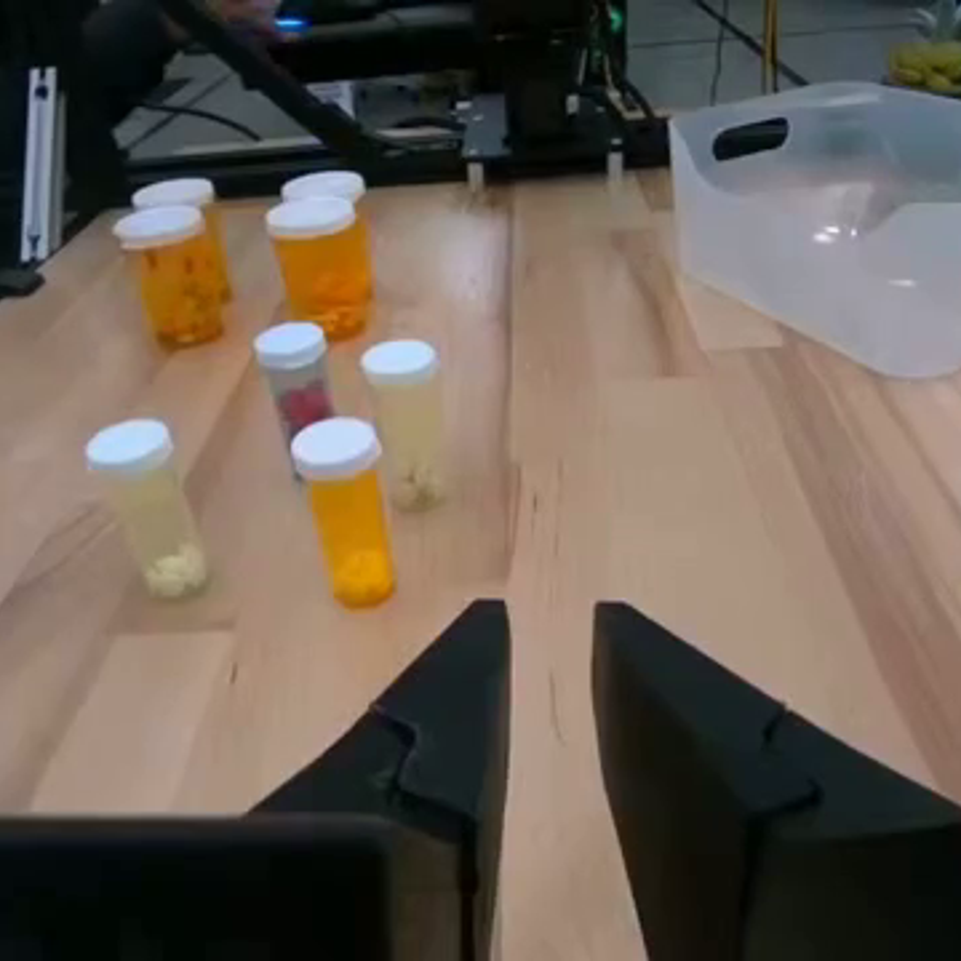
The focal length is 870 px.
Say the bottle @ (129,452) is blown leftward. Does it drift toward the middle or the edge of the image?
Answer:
The edge.
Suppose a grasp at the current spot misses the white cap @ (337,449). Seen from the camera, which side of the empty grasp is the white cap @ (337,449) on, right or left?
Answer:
Left.
